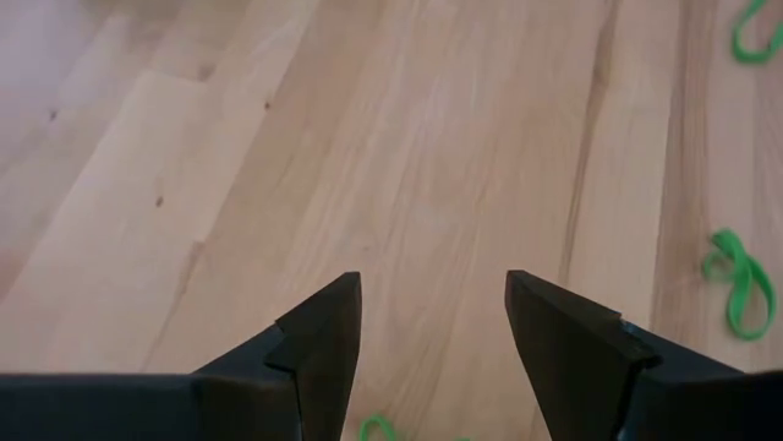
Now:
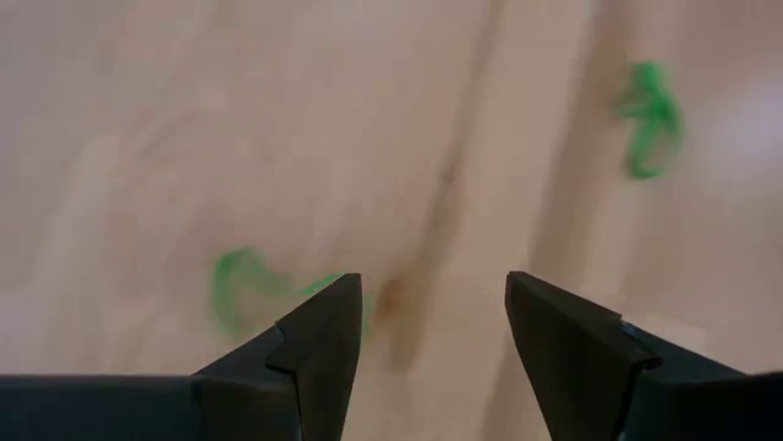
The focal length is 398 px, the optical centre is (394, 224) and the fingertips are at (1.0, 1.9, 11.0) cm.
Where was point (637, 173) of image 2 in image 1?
[739, 335]
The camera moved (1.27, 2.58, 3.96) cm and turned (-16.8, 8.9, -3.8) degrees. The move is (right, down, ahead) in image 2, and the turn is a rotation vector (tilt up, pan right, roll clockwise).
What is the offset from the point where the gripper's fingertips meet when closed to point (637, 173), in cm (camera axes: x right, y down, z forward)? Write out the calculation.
Same point in image 1: (739, 335)
Lens distortion: small
With the camera's turn undone = (739, 335) rotated by (16.8, -8.9, 3.8) degrees = (629, 228)
Shift in y = 228 - 173 = 55 px
Pixels from centre = 228 - 224 = 4 px
Depth = (focal length * move down - pixels from centre * move ahead) / shift = (398 * 2.58 - 4 * 3.96) / 55 = (1026.84 - 15.84) / 55 = 1011 / 55 = 18.4 cm
Right of the camera ~ 11.4 cm
Down from the camera ~ -2.4 cm
Offset = (right, down, depth) - fingertips = (11.4, -2.4, 18.4) - (1.0, 1.9, 11.0) = (10.4, -4.3, 7.4) cm
Between the fingers? no
